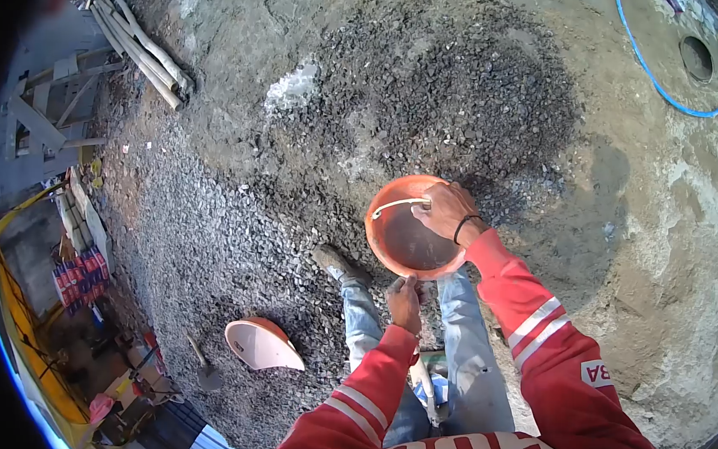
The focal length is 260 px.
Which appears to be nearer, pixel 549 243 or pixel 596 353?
pixel 596 353

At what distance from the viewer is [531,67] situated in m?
0.631

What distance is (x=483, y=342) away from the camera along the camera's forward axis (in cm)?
54.7

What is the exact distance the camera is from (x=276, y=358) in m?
1.409

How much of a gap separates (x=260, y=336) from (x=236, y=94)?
1302 millimetres

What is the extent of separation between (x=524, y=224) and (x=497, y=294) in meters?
0.819

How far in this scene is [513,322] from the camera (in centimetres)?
29.9

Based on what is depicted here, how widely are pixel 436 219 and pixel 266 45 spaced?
1115 millimetres

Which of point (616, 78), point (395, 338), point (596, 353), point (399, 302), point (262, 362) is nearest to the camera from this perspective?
point (596, 353)

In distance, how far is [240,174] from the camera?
3.946 feet

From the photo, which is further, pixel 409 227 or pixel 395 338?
pixel 409 227

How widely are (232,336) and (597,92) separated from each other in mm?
2308

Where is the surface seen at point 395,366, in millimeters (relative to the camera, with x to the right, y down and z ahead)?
(57, 246, 403)

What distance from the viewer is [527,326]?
0.903 feet

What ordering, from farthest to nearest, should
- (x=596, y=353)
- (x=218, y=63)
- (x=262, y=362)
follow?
(x=262, y=362) > (x=218, y=63) > (x=596, y=353)

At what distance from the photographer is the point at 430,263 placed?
28.37 inches

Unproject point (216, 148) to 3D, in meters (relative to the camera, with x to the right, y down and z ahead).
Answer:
(-0.768, -0.391, 1.208)

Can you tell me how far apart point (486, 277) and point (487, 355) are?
1.050ft

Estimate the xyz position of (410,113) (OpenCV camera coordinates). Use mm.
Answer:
(162, -357, 784)

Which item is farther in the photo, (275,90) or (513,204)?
(275,90)

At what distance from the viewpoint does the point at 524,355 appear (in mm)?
279

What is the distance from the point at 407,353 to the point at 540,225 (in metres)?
0.900

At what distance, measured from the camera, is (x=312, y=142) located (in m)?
1.063
